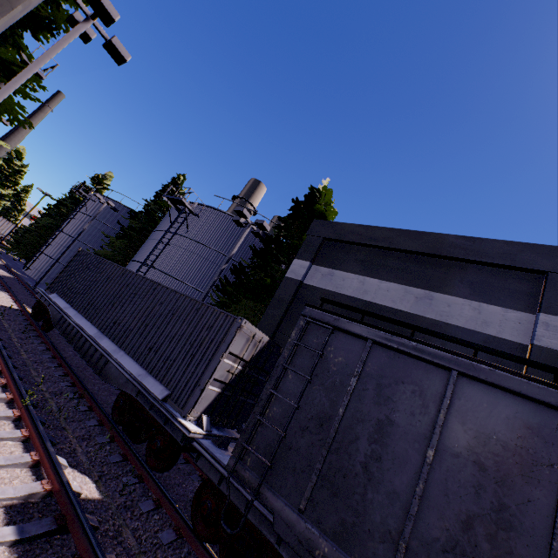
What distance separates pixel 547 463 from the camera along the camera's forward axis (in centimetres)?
342

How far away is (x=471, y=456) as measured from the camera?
3.75 m

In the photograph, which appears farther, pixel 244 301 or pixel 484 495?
pixel 244 301

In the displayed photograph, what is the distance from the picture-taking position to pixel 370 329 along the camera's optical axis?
16.9ft

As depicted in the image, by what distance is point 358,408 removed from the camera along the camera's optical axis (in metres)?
4.63

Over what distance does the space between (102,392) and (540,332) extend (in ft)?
45.9

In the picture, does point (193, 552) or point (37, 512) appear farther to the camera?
point (193, 552)

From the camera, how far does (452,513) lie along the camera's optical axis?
11.7 ft

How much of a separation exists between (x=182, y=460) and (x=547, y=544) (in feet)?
25.7

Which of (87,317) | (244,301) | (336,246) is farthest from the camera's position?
(244,301)

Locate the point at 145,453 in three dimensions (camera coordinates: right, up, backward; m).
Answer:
(-3.50, -4.57, -7.29)

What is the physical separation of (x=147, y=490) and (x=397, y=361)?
5814 mm

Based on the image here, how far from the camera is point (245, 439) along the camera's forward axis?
5168 millimetres

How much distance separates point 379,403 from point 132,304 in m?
8.64

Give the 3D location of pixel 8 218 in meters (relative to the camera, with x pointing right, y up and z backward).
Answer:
(-59.77, 13.38, -61.59)

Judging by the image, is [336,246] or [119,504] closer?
[119,504]

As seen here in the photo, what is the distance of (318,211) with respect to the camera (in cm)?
1764

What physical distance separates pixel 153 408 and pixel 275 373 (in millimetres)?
3522

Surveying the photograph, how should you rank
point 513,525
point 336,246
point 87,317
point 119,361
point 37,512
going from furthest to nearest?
point 336,246 > point 87,317 > point 119,361 > point 37,512 > point 513,525

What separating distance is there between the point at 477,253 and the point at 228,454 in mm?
10128

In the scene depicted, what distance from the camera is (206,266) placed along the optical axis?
19.7 m

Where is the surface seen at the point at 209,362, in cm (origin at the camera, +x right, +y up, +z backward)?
(-173, -208, -698)

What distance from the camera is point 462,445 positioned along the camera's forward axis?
12.6 ft
